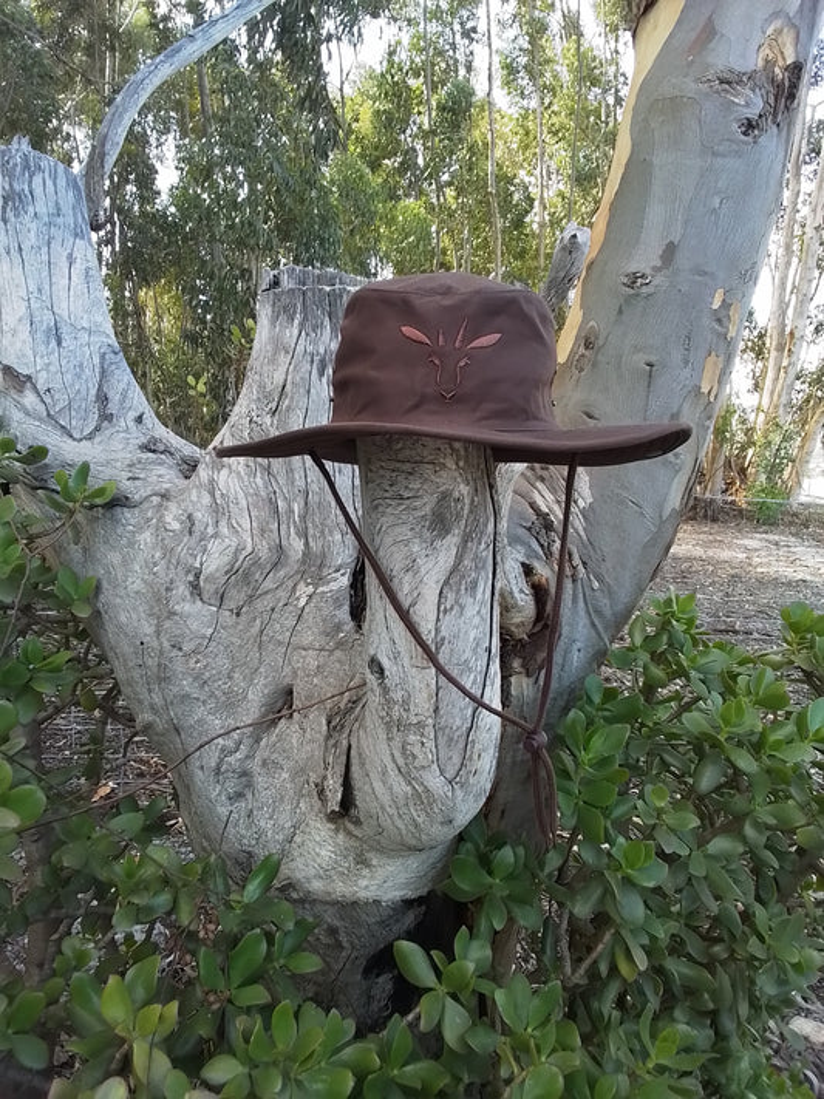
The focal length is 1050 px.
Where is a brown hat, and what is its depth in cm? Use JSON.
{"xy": [453, 381], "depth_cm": 73.3}
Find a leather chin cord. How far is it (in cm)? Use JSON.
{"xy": [554, 626], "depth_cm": 81.3}
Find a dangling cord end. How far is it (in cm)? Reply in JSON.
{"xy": [537, 787], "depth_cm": 82.5}
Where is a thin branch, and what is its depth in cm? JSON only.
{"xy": [187, 755], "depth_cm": 93.1}
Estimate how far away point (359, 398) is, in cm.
75.8
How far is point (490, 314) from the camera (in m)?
0.74
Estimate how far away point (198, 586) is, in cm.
97.9
